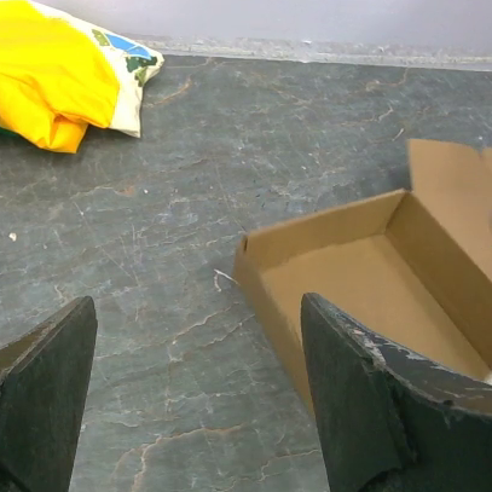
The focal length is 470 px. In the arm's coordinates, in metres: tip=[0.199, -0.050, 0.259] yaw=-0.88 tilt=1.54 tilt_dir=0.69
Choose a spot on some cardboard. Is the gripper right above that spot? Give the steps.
Cardboard: at (416, 262)
Going straight down, the gripper lands at: (156, 477)
Gap right in the picture ≈ 0.253 m
Gap up in the picture ≈ 0.199 m
Picture right, in the arm's axes = (cos(yaw), sin(yaw)) = (cos(-0.88), sin(-0.88)) = (0.637, -0.771)
Picture up, in the arm's axes = (-sin(yaw), cos(yaw)) = (0.771, 0.637)
Move = gap right * picture right + gap up * picture up = 0.253 * (0.637, -0.771) + 0.199 * (0.771, 0.637) = (0.315, -0.068) m
New position = tip + move = (0.199, -0.050) + (0.315, -0.068) = (0.514, -0.118) m
Length of the move = sqrt(0.315^2 + (-0.068)^2) = 0.322 m
Lined up (within 0.02 m)? 0.322 >= 0.02, so no
